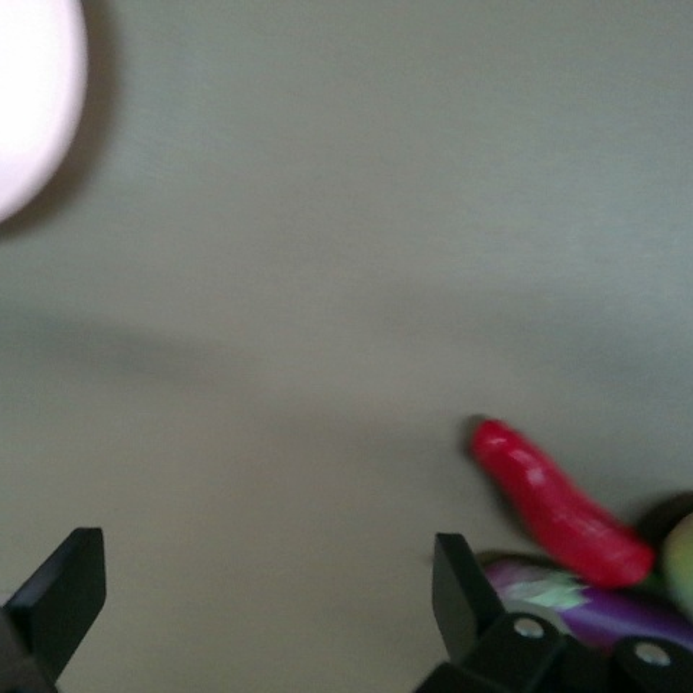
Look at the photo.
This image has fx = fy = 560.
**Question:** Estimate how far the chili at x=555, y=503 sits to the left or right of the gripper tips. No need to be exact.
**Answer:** Roughly 156 mm right for the chili at x=555, y=503.

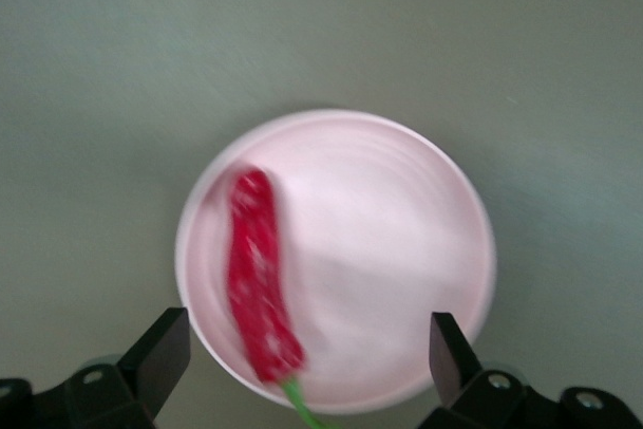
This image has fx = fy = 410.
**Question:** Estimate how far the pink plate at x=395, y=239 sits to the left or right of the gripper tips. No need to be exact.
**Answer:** Roughly 51 mm right for the pink plate at x=395, y=239.

